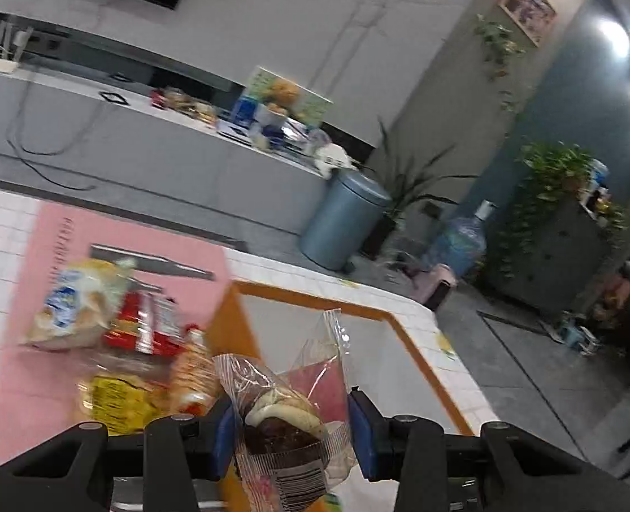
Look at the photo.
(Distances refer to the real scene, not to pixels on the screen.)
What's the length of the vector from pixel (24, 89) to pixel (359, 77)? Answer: approx. 138 centimetres
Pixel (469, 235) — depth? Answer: approx. 234 centimetres
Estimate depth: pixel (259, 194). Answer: approx. 169 centimetres
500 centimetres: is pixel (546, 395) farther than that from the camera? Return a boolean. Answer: false
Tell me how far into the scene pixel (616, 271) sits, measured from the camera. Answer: approx. 387 centimetres
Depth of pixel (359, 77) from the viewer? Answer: approx. 181 centimetres
